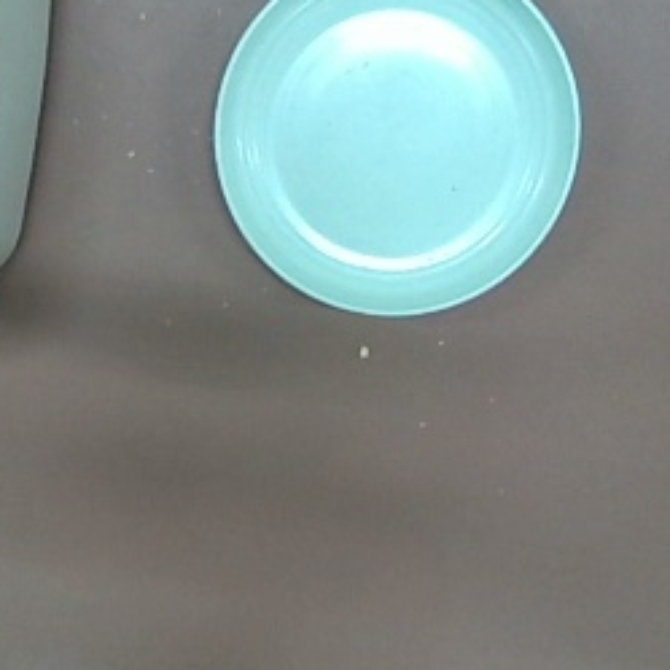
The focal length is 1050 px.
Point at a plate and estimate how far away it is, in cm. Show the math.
Position in the image: (399, 103)
Opposite edges: (216, 130), (579, 130)
Span in the image = 579 − 216 = 363 px
Real span ≈ 19.9 cm
Distance from the camera = focal length × real span ÷ span in the image = 1050 × 19.9 ÷ 363 = 57.6 cm
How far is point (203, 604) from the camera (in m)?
0.67
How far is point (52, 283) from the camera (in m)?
0.62
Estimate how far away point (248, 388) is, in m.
0.63
